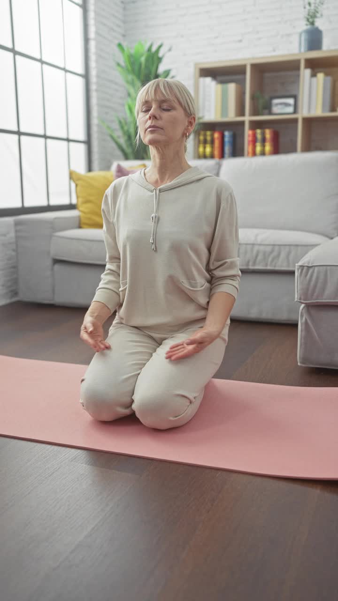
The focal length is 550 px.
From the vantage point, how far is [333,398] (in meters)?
1.72

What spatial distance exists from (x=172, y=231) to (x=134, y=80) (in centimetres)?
319

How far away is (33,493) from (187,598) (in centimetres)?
46

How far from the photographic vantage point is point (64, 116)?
14.2ft

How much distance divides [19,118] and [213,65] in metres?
1.72

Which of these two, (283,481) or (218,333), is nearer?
(283,481)

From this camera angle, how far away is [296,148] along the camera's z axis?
467cm

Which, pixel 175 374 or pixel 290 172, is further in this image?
pixel 290 172

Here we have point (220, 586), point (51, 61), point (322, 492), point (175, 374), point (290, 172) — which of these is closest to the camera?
point (220, 586)

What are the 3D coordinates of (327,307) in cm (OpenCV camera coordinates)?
(59, 3, 203)

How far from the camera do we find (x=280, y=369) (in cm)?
206

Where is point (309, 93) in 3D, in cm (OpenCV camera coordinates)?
(108, -160, 424)

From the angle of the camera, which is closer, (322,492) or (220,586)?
(220,586)

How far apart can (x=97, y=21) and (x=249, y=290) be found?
10.1 ft

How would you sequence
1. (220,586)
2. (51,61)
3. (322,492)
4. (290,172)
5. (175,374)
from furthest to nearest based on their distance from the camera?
(51,61)
(290,172)
(175,374)
(322,492)
(220,586)

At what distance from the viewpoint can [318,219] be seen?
3053mm

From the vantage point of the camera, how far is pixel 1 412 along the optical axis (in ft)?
5.34

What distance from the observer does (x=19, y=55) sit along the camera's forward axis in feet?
12.0

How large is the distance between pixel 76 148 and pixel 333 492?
3.92m

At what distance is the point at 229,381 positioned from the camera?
74.8 inches

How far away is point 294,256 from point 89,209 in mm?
1406

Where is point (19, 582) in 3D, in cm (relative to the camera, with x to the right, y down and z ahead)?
(-25, 47, 91)

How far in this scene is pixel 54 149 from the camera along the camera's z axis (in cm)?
418
